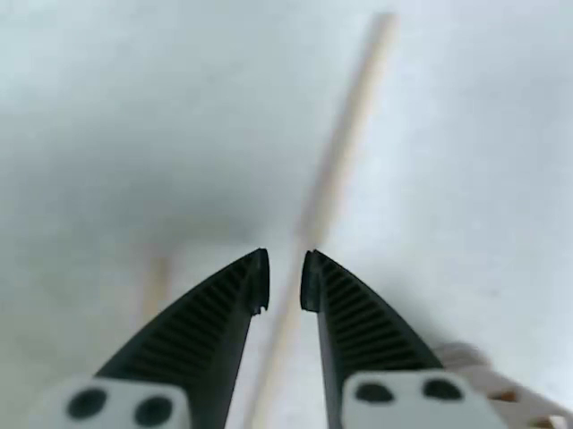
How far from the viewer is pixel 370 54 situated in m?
0.14

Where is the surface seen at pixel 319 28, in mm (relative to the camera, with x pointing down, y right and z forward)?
(-62, 8, 135)

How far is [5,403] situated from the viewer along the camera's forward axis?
4.56 inches

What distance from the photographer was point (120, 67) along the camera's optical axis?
120 millimetres

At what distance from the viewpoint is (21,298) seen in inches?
4.62

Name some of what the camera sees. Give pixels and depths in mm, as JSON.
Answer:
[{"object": "chopstick", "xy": [340, 152], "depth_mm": 143}]

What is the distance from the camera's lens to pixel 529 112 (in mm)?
169

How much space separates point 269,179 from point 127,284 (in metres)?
0.06

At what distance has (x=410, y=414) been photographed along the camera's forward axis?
7.3 cm

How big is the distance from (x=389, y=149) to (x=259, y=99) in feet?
0.17

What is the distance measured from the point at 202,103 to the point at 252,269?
55 mm

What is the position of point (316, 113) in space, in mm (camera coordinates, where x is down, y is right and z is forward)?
(-35, 7, 138)

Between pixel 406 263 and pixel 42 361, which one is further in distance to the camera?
pixel 406 263

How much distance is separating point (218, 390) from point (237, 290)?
0.03 meters

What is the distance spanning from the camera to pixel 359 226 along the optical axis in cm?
14.8

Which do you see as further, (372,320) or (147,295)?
(147,295)

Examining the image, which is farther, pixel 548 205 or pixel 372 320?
pixel 548 205

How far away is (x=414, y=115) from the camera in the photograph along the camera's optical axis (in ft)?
0.50
